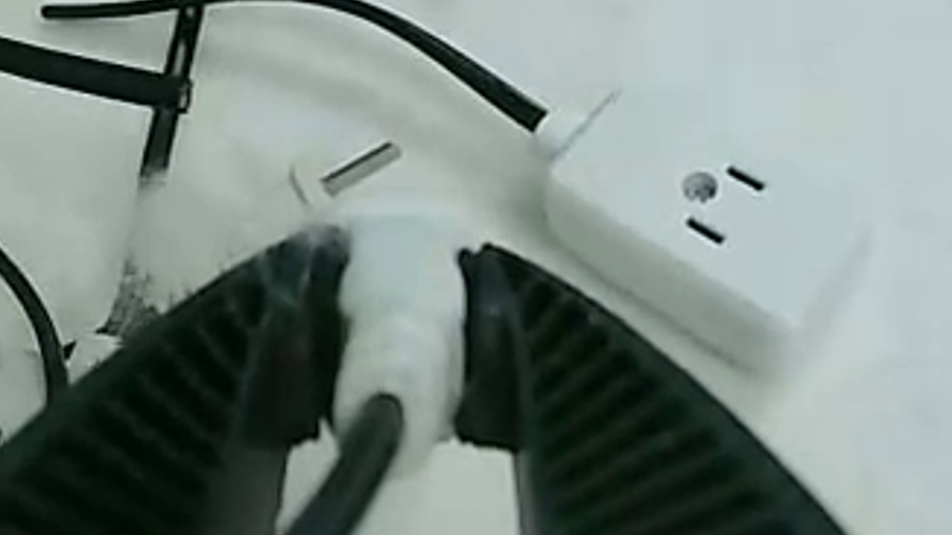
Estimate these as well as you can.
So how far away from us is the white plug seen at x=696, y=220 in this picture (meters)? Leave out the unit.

0.213

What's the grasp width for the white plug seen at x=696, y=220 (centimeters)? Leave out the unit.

3.1

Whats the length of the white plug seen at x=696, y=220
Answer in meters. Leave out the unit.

0.058

